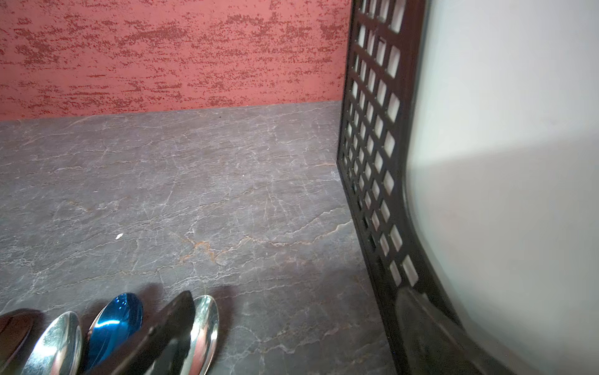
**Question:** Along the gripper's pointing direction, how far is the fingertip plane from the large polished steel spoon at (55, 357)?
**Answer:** ~1.6 centimeters

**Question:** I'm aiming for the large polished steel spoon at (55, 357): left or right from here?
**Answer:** Left

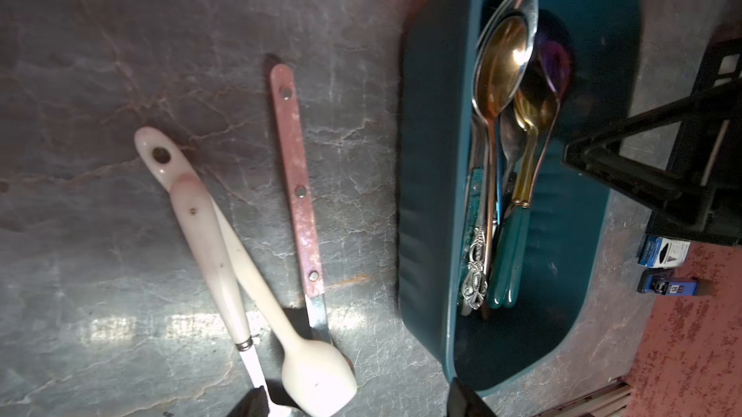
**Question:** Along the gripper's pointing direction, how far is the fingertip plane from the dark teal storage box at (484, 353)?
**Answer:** ~9.1 centimeters

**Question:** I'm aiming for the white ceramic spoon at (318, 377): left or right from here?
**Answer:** Left

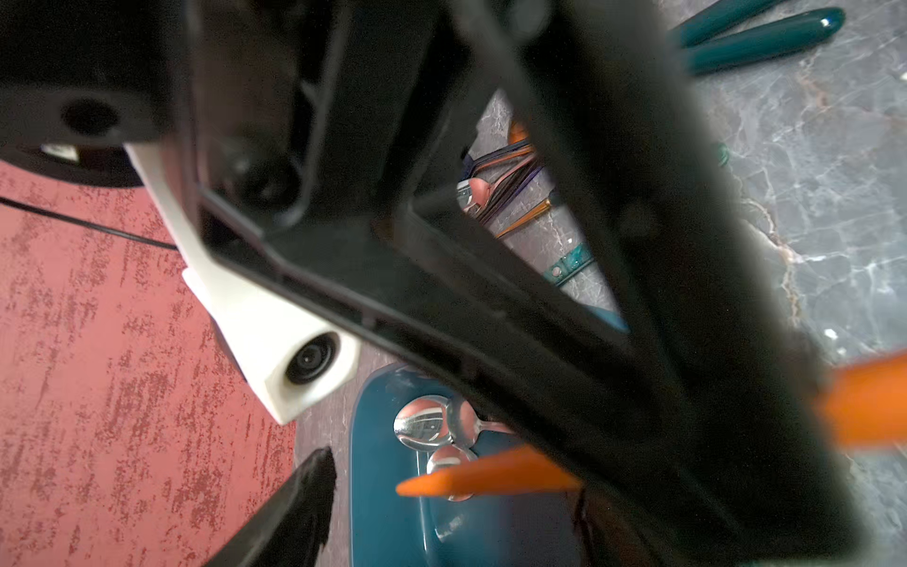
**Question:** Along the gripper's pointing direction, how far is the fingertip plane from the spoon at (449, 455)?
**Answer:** ~10.0 centimeters

